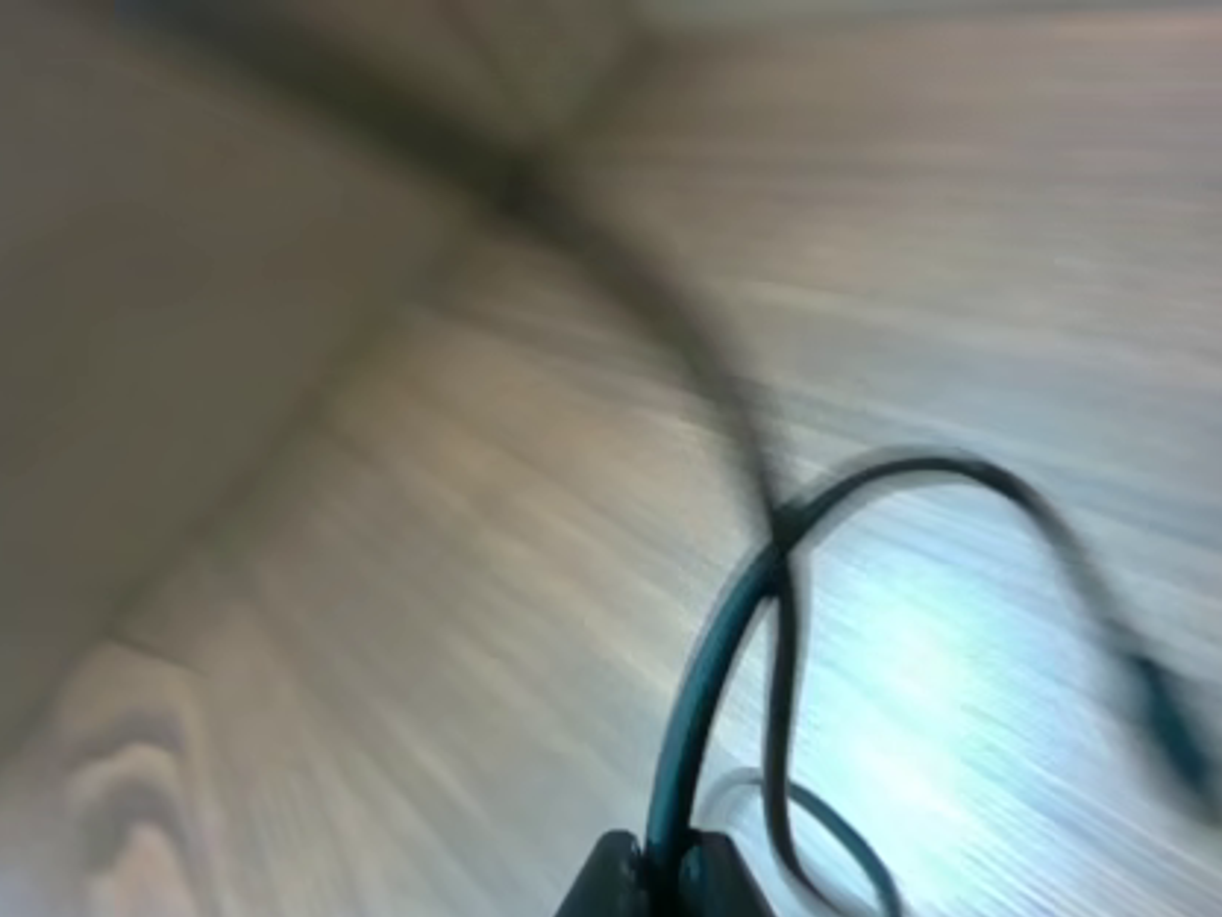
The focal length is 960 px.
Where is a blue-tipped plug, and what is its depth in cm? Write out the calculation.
Pixel: (1179, 736)
Edges: (1134, 653), (1220, 826)
Apparent size = sqrt((1220 - 1134)^2 + (826 - 653)^2) = 193 px
Actual size: about 5.2 cm
Distance from the camera = focal length * actual size / apparent size = 960 * 5.2 / 193 = 25.9 cm
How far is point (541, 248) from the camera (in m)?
0.633
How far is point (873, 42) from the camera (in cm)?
55.2
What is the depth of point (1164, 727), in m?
0.262
